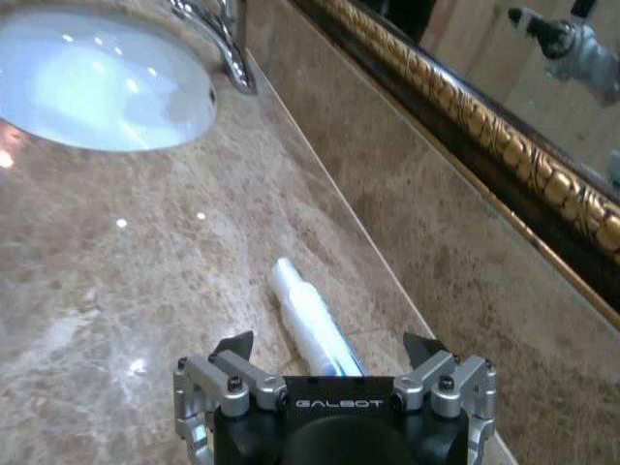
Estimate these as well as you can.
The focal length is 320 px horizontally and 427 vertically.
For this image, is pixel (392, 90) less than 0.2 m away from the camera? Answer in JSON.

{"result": false}

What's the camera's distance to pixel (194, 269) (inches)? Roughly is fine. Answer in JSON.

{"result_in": 12}

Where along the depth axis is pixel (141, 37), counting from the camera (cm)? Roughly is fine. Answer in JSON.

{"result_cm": 68}

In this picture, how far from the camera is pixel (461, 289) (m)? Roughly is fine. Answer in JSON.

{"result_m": 0.31}

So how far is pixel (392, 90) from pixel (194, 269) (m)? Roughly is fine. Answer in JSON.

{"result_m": 0.28}

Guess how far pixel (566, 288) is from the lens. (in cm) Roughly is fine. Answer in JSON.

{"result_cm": 24}

